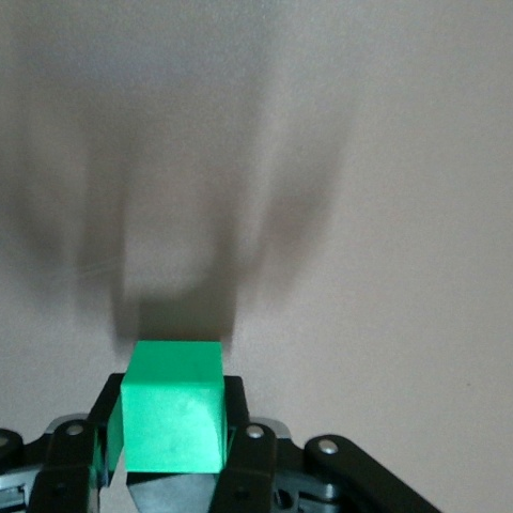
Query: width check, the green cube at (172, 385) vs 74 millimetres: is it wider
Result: nope
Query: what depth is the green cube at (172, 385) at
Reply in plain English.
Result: In this image, the depth of the green cube at (172, 385) is roughly 13.1 centimetres.
